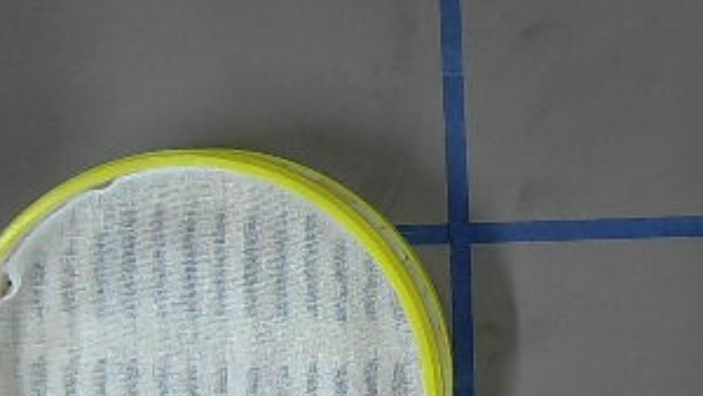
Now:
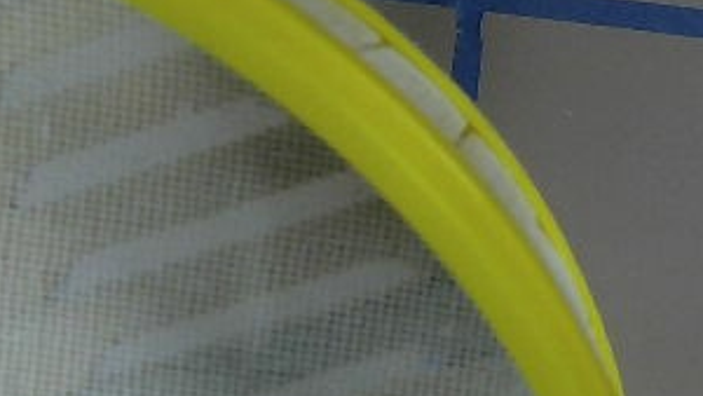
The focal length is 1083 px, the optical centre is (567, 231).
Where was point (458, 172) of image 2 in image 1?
moved
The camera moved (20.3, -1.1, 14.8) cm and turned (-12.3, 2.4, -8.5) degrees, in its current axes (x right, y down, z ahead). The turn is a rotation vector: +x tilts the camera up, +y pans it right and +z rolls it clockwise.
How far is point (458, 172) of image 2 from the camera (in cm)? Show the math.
Match in image 1: it moved, so can't triangulate
Depth by eye ≈ 12.1 cm
